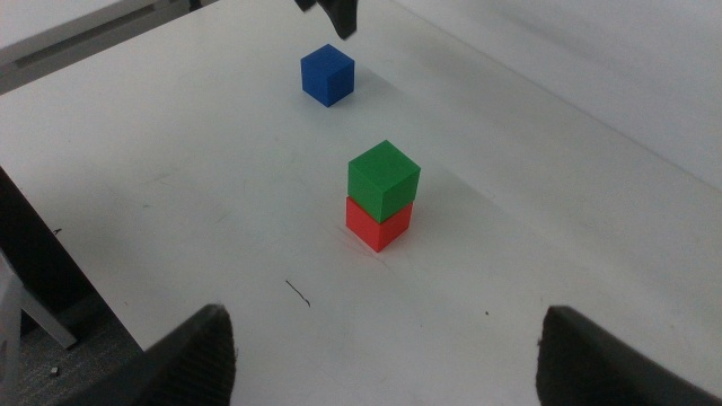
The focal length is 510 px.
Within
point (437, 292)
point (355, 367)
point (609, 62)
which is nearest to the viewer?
point (355, 367)

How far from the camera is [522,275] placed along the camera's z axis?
544 mm

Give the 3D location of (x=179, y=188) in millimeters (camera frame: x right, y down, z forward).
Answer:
(-209, -15, 590)

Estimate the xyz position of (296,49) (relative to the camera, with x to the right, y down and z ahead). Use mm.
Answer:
(-95, -222, 743)

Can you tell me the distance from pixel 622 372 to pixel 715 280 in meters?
0.583

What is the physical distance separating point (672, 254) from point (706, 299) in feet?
0.188

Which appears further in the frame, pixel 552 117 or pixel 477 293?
pixel 552 117

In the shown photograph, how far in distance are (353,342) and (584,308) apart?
0.792 feet

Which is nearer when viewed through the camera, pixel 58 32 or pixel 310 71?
pixel 310 71

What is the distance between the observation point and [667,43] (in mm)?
588

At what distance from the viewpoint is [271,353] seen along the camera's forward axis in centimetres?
48.1

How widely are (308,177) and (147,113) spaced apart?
235 mm

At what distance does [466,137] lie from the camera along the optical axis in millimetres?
654

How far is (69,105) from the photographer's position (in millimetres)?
663

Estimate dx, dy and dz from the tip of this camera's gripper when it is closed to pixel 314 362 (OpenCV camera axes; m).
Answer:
(-0.051, 0.118, 0.359)

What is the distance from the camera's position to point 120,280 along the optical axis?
520 mm

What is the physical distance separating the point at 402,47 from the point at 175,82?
32.5cm

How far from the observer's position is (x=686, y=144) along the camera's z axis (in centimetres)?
63.8

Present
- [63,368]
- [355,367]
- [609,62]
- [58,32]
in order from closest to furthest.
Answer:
[355,367]
[609,62]
[58,32]
[63,368]

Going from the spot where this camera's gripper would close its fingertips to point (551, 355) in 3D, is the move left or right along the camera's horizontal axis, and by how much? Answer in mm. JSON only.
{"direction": "right", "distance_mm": 35}

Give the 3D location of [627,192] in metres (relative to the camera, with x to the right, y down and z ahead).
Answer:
(0.322, -0.012, 0.620)

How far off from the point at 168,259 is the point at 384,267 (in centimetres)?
22.6

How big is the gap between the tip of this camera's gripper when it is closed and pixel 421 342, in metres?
0.392

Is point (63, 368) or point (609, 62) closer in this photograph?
point (609, 62)

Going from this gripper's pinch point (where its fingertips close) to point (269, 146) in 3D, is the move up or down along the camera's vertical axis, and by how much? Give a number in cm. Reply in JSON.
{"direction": "up", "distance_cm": 10.1}

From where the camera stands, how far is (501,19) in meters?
0.733

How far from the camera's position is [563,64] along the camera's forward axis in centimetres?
70.1
